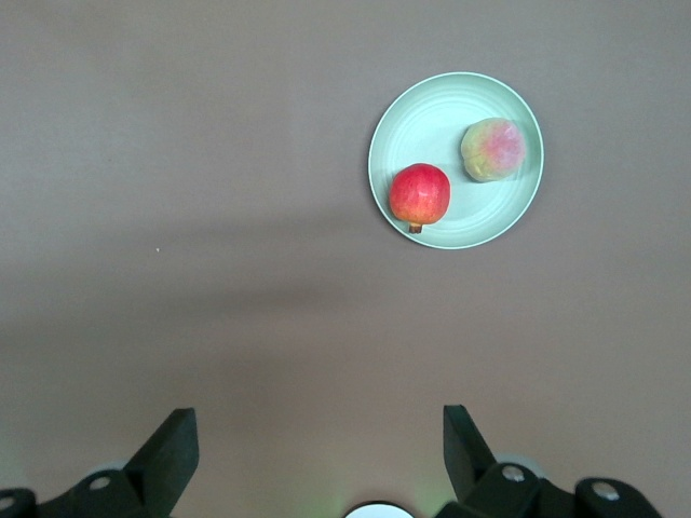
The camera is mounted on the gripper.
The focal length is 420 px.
Q: Tell me which is smaller in real life, the red fruit at pixel (421,189) or the plate at pixel (423,126).
A: The red fruit.
Q: In the camera's frame, what displacement brings the red fruit at pixel (421,189) to where the plate at pixel (423,126) is? Give left/right, up/down and forward/back.
A: 1.1cm to the right, 9.0cm up and 4.4cm forward.
